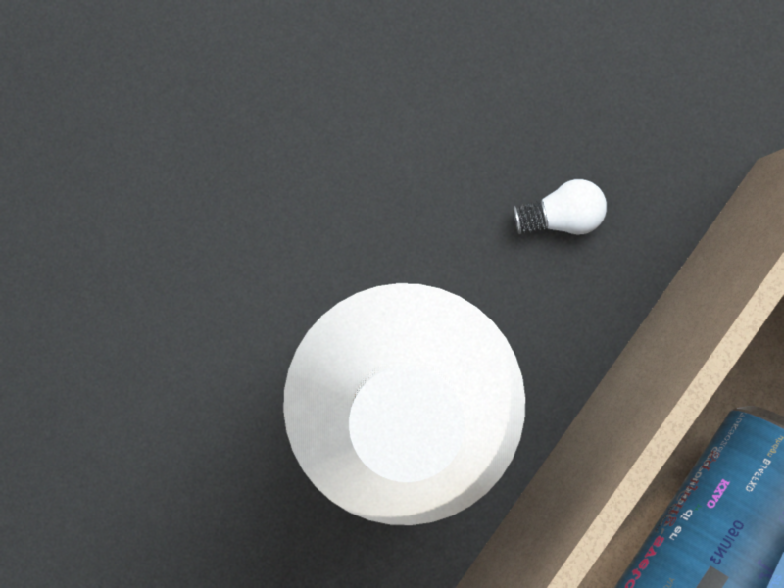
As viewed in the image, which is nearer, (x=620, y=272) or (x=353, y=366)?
(x=353, y=366)

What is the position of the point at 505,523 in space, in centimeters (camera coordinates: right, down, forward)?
(4.5, 9.1, 82.6)

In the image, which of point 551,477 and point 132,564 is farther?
point 132,564

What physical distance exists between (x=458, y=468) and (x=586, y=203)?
0.224 meters

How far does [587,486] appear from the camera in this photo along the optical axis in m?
0.681

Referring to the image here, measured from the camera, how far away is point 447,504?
2.110ft

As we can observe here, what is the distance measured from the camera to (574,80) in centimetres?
84.2

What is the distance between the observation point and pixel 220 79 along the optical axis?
842 mm

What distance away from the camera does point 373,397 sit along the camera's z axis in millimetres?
540

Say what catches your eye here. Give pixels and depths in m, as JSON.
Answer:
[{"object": "bottle", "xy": [404, 404], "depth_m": 0.540}]

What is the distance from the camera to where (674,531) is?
2.472ft

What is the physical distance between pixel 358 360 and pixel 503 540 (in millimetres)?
203

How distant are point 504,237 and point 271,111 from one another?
10.7cm

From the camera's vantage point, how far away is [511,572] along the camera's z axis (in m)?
0.715

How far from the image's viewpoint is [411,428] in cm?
54.0

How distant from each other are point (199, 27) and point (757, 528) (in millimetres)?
300

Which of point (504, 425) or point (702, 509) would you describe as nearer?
point (504, 425)

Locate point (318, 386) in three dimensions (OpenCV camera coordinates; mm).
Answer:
(-22, 28, 629)
